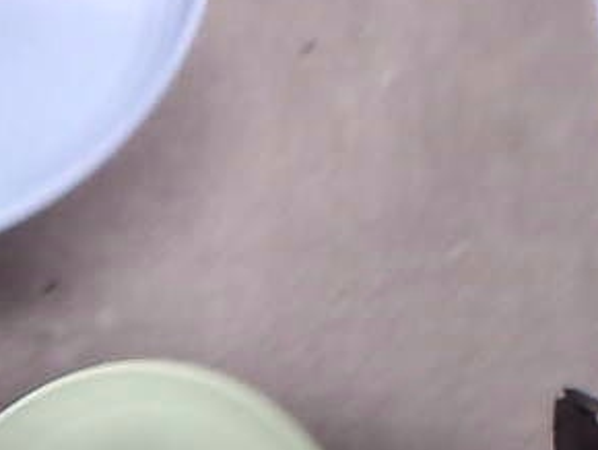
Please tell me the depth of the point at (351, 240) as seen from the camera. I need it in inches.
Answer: 15
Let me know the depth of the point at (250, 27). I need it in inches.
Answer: 18
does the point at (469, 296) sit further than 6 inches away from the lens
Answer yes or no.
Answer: yes
